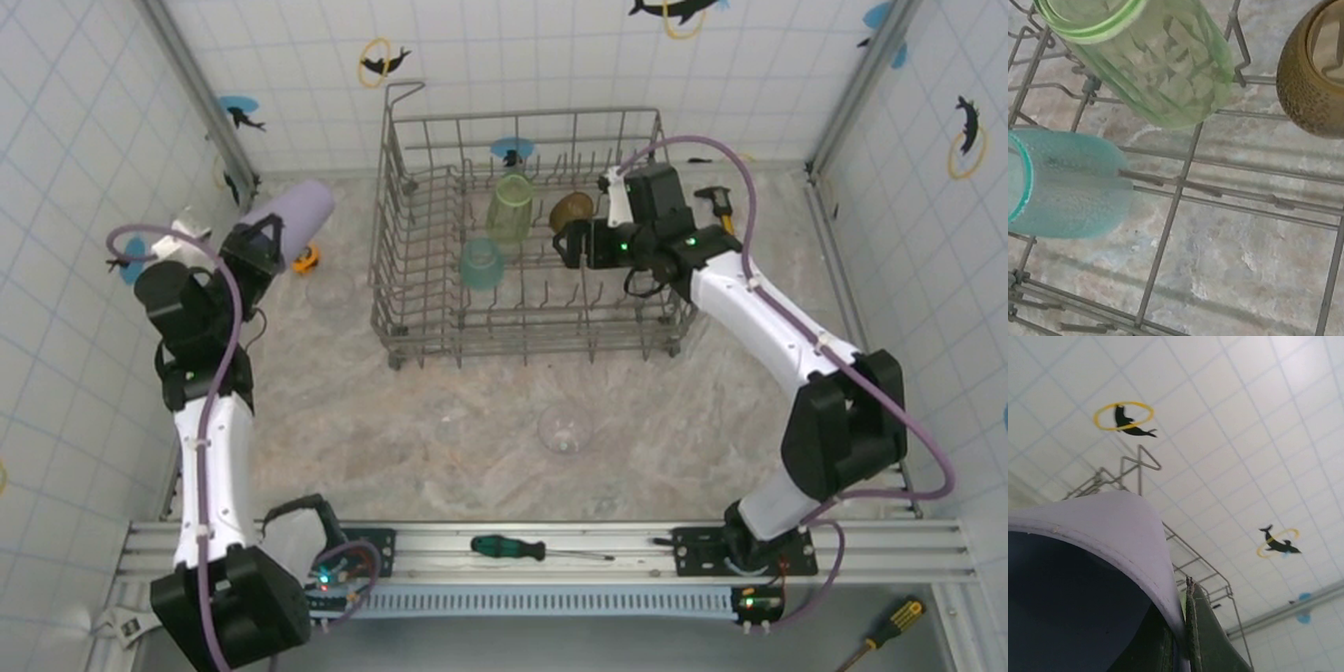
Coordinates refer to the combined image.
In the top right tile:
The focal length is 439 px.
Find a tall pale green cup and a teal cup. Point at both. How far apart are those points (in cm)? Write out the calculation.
Tall pale green cup: at (1127, 21), depth ~ 19.6 cm
Teal cup: at (1044, 184), depth ~ 24.2 cm
Difference in the image plane ~ 8.8 cm
Depth difference = 24.2 - 19.6 = 4.6 cm
Straight-line distance = sqrt(difference in the image plane**2 + depth difference**2) = sqrt(8.8**2 + 4.6**2) = 9.9 cm
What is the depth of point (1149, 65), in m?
0.232
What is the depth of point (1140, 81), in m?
0.244
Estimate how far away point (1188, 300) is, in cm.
31.1
